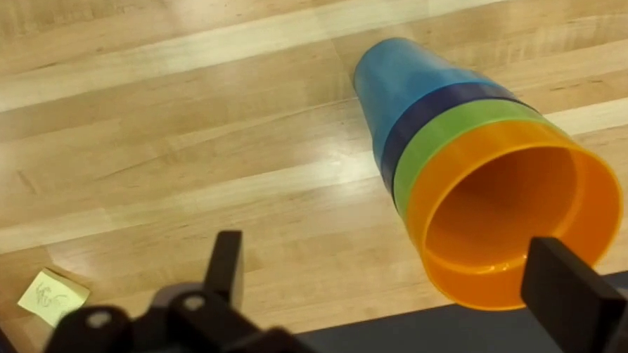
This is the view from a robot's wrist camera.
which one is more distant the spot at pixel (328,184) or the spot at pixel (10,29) The spot at pixel (328,184)
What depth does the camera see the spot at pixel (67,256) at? Approx. 48.3 cm
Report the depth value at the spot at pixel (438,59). Approx. 35.3 cm
